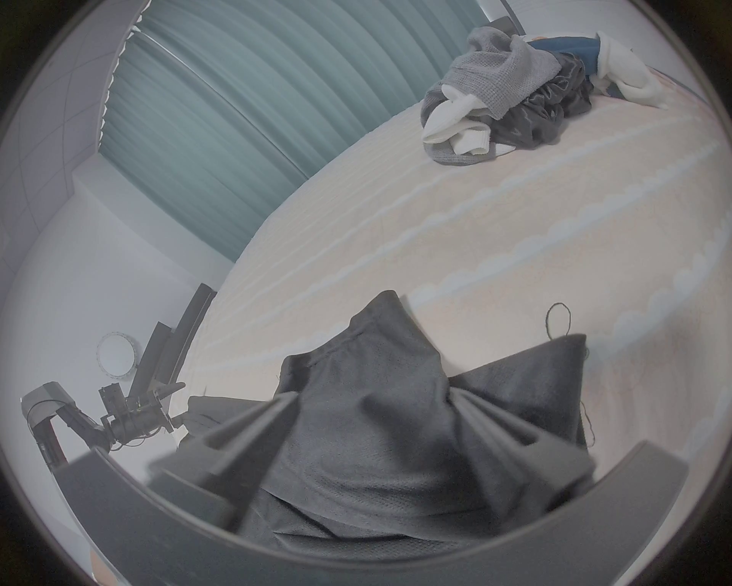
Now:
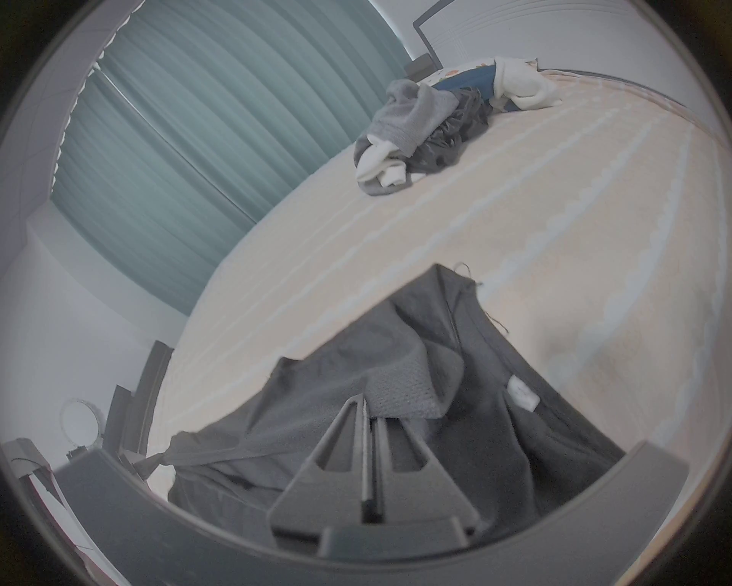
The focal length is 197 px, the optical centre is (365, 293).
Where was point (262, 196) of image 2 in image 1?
[319, 153]
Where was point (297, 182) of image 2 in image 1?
[355, 140]
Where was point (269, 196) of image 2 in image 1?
[326, 154]
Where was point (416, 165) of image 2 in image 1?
[505, 133]
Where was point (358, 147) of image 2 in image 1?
[428, 101]
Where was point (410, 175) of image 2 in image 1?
[494, 145]
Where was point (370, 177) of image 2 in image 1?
[440, 140]
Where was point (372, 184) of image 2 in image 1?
[442, 148]
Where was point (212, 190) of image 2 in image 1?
[266, 144]
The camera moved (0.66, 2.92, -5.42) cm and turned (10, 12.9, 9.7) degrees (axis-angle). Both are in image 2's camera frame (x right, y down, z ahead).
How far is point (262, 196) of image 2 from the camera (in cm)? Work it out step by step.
In image 1: (319, 153)
Lens distortion: too large to triangulate
Estimated depth: about 133.3 cm
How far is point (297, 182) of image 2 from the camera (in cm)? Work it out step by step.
In image 1: (355, 140)
Lens distortion: too large to triangulate
Estimated depth: about 133.6 cm
